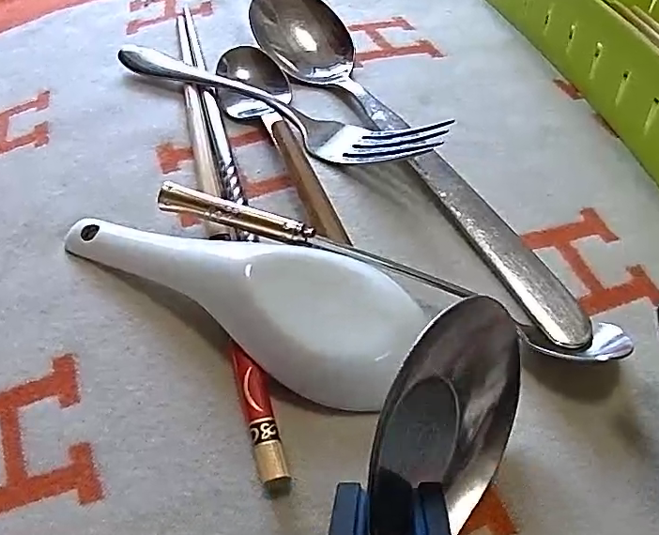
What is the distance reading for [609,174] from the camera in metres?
0.201

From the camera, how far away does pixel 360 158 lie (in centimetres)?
19.2

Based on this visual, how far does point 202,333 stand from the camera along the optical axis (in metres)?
0.152

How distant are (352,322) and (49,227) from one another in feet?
0.367

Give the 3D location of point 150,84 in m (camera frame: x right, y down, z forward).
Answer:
(-0.077, -0.080, 0.232)

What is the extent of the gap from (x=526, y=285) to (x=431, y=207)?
1.62 inches

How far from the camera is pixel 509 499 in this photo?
0.122m

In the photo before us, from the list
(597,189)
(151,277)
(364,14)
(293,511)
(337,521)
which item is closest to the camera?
(337,521)

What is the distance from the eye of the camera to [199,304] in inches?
5.74

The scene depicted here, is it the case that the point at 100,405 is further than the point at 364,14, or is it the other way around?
the point at 364,14

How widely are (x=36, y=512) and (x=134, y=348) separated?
2.02 inches

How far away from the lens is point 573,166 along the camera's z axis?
7.97 inches

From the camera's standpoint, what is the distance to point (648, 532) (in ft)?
0.378

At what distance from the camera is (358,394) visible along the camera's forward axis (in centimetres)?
13.5

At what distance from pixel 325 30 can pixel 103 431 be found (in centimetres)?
18.0

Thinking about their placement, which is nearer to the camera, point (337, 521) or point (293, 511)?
point (337, 521)

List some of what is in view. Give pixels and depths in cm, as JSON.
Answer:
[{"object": "white ceramic spoon", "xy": [277, 305], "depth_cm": 13.7}, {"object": "large steel spoon", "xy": [476, 220], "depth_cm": 17.8}, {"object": "small spoon", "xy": [253, 75], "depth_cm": 21.9}, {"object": "fork", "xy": [324, 136], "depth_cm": 20.3}, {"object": "steel soup spoon", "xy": [455, 380], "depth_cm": 11.4}]

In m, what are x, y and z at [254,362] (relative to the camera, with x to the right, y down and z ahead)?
(-0.019, 0.023, 0.141)
